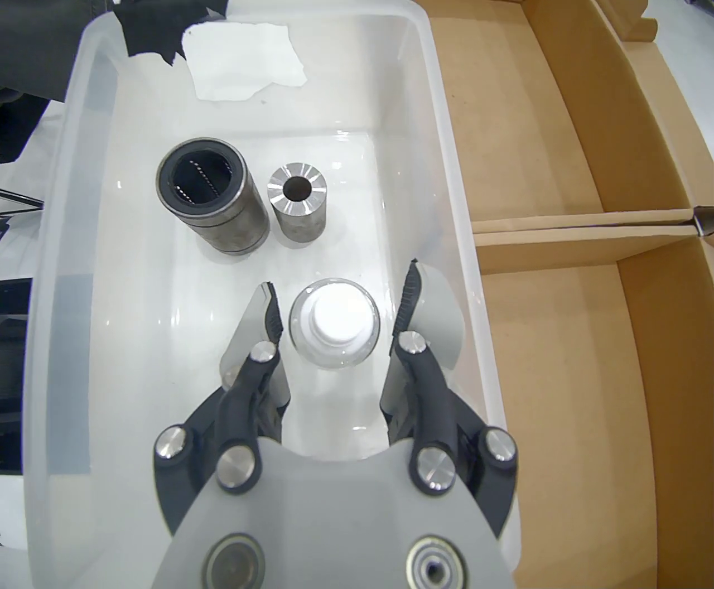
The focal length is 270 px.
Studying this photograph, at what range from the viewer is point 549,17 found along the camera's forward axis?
0.259m

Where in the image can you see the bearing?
(208, 195)

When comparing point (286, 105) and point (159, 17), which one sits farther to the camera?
point (286, 105)

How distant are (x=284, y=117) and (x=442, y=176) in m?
0.155

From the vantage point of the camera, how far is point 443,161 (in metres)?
0.130

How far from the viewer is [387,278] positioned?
21.6 cm

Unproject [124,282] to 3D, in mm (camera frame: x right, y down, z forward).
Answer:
(-139, -2, 161)

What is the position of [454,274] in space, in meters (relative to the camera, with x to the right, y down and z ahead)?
(0.051, -0.005, 0.128)

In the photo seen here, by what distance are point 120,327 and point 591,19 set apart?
18.55 inches

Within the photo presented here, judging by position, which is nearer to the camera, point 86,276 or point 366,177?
point 86,276

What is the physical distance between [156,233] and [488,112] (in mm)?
317

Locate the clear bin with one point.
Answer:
[447,168]

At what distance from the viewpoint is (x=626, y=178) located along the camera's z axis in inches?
8.58

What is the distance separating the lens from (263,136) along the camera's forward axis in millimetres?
230

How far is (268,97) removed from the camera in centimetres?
19.6

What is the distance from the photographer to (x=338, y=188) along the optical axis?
0.228 m

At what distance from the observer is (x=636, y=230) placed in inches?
6.47

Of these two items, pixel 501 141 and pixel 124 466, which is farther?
pixel 501 141

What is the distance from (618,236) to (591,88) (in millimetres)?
187
